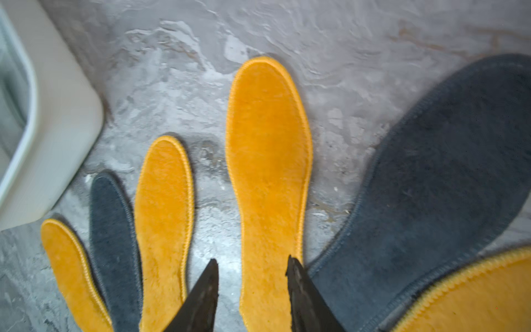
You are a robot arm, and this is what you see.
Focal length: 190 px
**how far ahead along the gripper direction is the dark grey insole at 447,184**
About 4.4 centimetres.

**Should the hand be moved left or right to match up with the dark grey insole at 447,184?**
I'm going with right.

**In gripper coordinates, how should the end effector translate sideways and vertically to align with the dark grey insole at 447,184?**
It's 12.8 centimetres to the right and 2.1 centimetres up.

